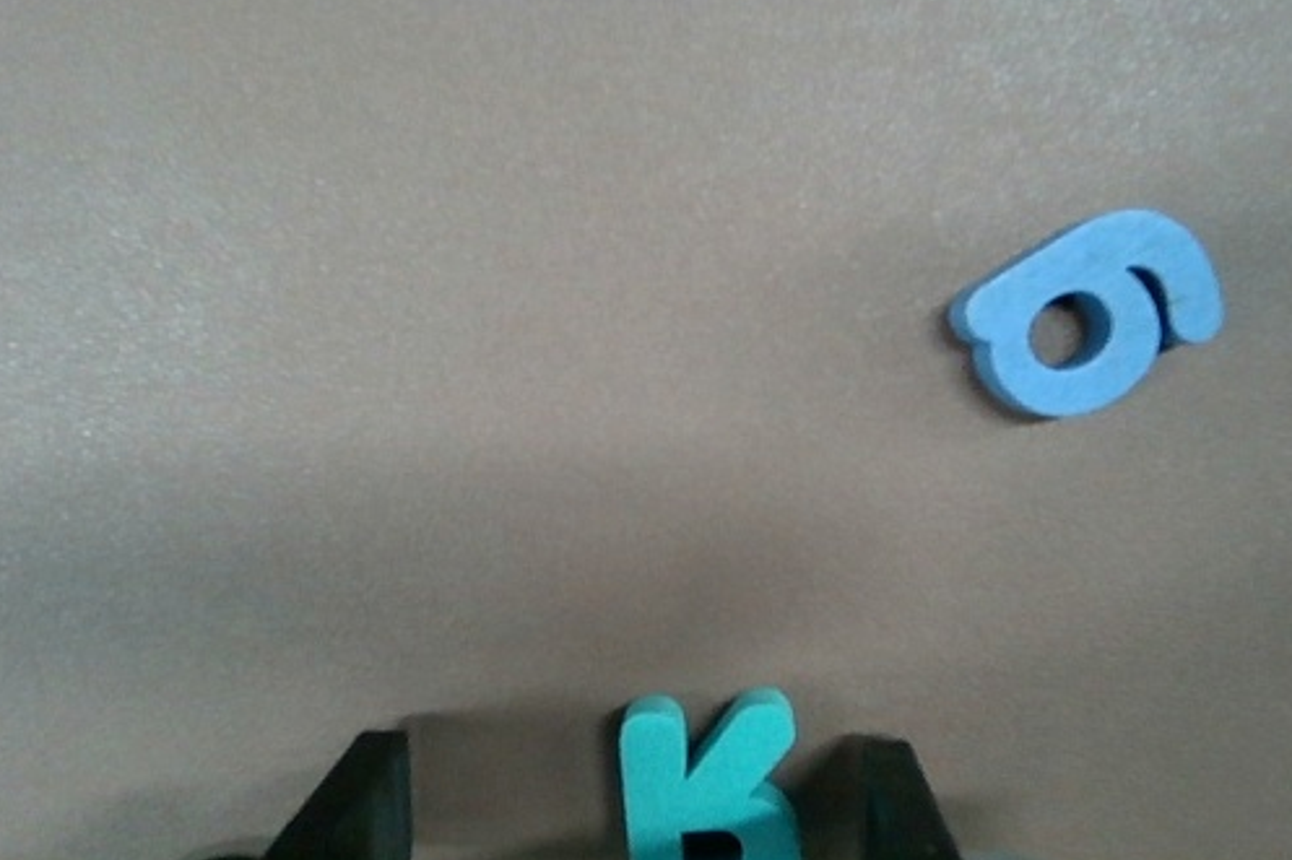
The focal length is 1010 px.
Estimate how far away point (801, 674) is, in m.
0.150
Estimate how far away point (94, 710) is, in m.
0.153
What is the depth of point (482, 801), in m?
0.154
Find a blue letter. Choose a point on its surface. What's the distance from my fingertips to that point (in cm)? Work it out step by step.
Where the fingertips would meet: pixel (633, 807), depth ~ 16.4 cm
Blue letter: pixel (716, 798), depth ~ 14.4 cm
Forward = object depth - fingertip depth = 14.4 - 16.4 = -2.0 cm
Right of the fingertips ~ 1.3 cm
Down from the fingertips ~ -0.9 cm
Straight-line distance = sqrt(forward**2 + right**2 + down**2) = sqrt((-2.0)**2 + 1.3**2 + (-0.9)**2) = 2.5 cm
